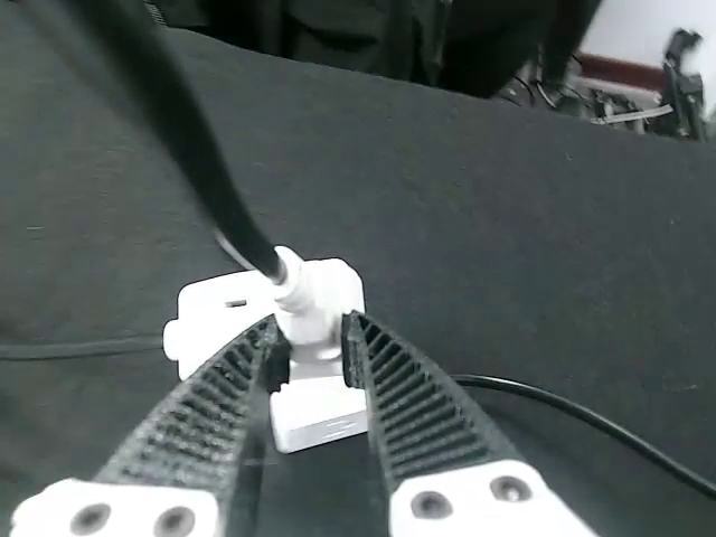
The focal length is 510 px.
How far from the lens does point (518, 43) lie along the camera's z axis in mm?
955

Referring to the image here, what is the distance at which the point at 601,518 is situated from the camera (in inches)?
6.97

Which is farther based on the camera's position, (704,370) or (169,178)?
(169,178)

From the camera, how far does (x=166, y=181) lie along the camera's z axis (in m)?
0.266

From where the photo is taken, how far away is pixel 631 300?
0.751 feet

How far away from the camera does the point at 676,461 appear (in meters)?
0.189

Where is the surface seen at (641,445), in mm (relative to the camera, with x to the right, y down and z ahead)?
(109, 69, 192)

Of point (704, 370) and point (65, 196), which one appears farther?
point (65, 196)

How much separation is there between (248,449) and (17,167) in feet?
0.834

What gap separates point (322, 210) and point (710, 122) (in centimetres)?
123.3

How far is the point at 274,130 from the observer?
11.47 inches

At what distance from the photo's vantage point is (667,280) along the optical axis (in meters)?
0.236

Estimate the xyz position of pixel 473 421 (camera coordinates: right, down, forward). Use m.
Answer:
(0.022, 0.029, 0.091)

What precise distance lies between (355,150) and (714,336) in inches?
7.55

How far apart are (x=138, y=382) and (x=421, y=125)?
201 mm

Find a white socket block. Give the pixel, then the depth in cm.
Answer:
(319,416), 17.0 cm

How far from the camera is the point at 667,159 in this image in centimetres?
28.3

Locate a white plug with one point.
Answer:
[307, 303]

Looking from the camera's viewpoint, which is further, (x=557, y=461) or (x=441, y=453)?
(x=557, y=461)
